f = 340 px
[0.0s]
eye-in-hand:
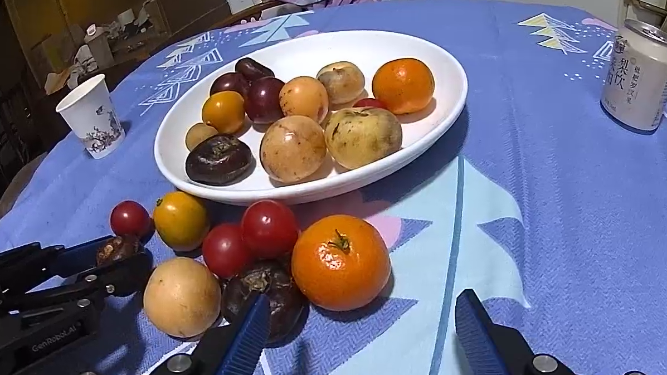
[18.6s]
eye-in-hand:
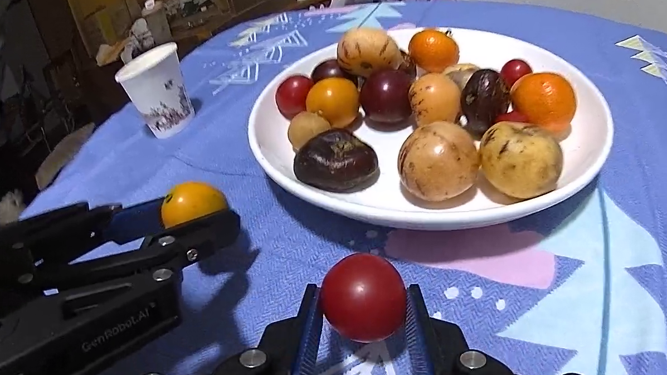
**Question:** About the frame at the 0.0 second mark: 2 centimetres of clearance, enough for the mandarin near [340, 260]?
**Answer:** No

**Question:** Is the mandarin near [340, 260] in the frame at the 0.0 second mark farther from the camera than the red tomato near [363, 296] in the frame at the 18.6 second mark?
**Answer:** Yes

